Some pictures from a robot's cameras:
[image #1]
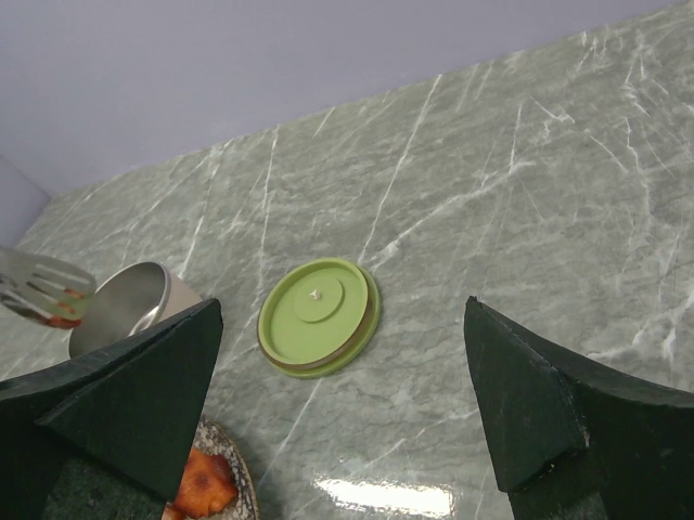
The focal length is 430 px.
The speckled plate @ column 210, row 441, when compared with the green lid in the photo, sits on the left.
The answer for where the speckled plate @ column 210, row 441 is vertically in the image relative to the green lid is down.
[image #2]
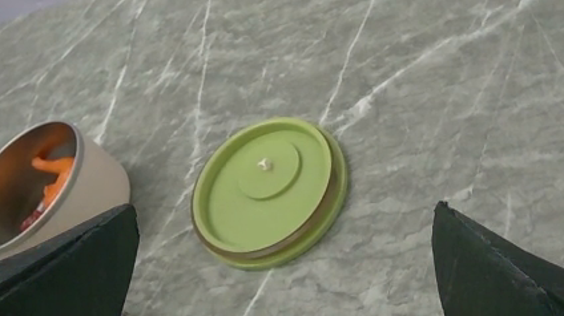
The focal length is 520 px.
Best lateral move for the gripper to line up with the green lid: left.
